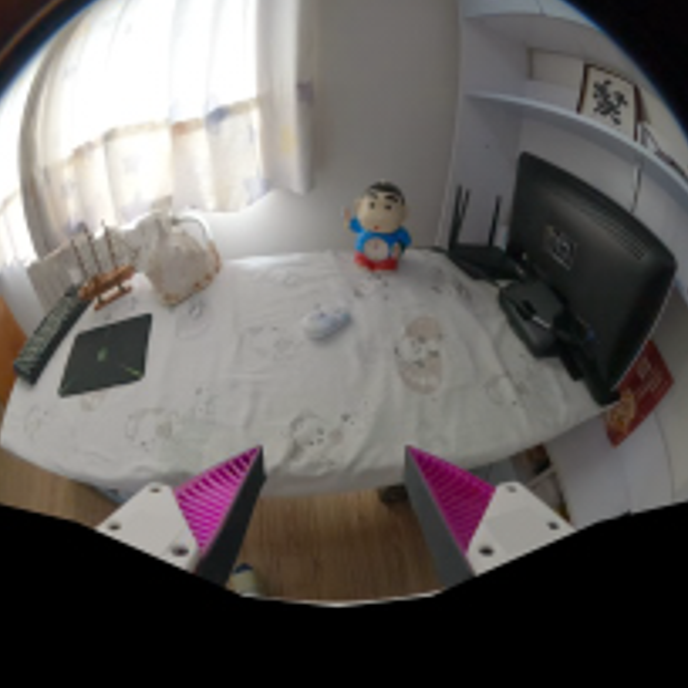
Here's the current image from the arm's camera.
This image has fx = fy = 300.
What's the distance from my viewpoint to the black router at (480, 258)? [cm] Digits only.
78.1
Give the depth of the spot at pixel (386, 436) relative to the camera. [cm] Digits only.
42.8
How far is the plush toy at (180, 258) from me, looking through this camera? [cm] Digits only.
56.5
